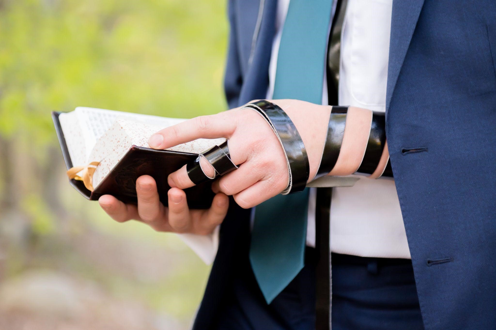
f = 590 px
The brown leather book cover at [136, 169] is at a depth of 70.5 cm.
